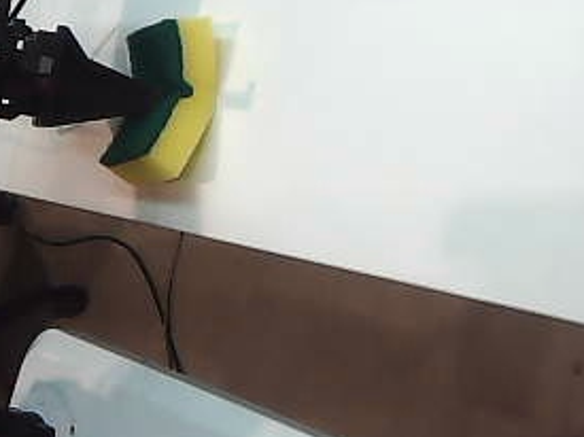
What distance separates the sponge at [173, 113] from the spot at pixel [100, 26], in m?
~0.147 m
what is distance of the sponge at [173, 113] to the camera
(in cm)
It's roughly 58.6 cm from the lens.
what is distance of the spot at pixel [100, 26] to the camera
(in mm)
Roughly 693 mm from the viewpoint.
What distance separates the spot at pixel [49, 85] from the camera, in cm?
I'd say 56.9 cm.
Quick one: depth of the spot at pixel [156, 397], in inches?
Roughly 23.0 in from the viewpoint.
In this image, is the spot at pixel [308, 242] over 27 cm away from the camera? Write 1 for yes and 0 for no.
1
